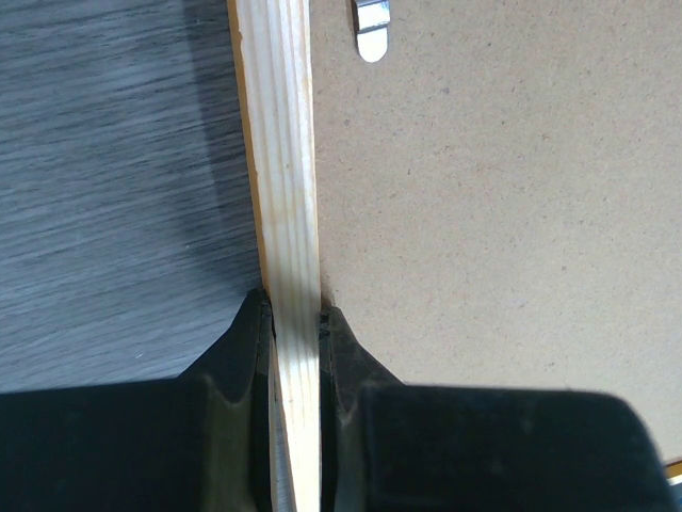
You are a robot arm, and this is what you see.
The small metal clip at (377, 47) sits 8.1 cm from the gripper's fingertips.
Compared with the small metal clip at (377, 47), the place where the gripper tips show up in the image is lower.
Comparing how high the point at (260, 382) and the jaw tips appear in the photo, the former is lower.
